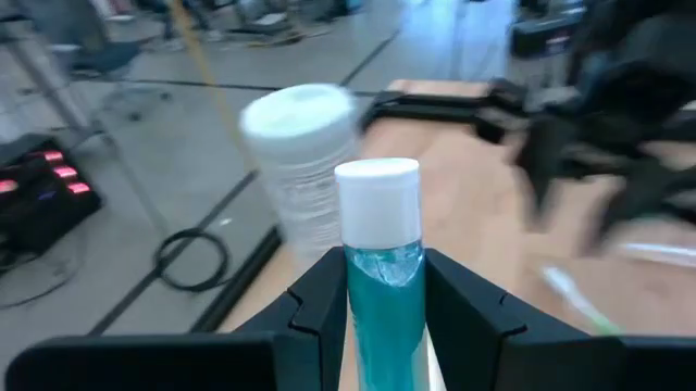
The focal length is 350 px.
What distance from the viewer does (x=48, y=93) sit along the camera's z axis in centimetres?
249.3

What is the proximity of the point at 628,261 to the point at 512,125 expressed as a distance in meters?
0.250

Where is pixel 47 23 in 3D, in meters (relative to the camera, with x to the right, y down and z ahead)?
(-2.210, -1.280, 2.543)

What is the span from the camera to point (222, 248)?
167.1 centimetres

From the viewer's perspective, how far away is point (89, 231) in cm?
193.6

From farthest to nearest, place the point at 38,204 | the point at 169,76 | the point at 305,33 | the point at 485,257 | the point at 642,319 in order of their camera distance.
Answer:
the point at 305,33
the point at 169,76
the point at 38,204
the point at 485,257
the point at 642,319

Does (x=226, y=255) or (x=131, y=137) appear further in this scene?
(x=131, y=137)

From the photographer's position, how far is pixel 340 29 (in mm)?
4002

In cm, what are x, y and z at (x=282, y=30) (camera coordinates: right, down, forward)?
(-81.4, -199.7, 416.3)

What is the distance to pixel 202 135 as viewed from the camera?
2.612 m

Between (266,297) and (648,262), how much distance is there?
0.436 metres

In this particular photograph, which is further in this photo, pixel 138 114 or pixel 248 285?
pixel 138 114

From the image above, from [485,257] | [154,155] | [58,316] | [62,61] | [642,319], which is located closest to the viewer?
[642,319]

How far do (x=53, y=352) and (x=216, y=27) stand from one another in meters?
5.063

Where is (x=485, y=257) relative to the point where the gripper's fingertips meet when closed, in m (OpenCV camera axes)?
(0.152, 0.052, 0.314)

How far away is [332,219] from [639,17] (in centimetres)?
28.5

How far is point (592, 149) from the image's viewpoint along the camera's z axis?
0.251 meters

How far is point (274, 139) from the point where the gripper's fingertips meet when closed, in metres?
0.213

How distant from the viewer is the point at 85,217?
6.671ft

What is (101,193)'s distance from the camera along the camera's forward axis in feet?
7.265

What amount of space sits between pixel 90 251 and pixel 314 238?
6.440ft

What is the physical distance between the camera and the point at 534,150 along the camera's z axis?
0.822ft

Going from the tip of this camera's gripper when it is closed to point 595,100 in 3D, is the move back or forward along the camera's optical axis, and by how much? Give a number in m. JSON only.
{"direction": "forward", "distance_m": 0.134}

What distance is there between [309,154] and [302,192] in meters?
0.041

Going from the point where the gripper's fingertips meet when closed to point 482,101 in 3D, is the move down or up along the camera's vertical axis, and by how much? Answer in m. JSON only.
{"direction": "up", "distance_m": 0.097}

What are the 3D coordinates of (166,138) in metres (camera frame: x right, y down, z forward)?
(-1.398, -0.460, 2.663)

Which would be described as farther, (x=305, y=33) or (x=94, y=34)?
(x=305, y=33)
